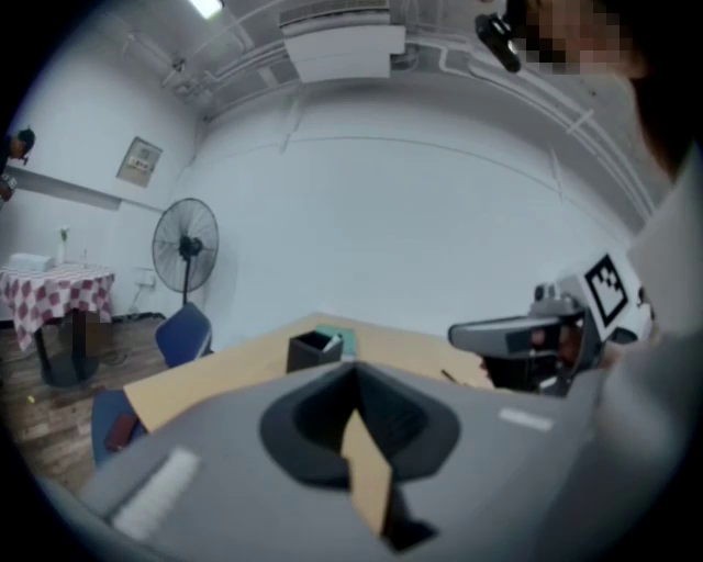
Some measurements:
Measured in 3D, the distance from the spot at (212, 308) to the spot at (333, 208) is 138.3 centimetres.
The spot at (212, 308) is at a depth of 123.7 centimetres.
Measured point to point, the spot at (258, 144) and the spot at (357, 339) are 195.2 centimetres apart.
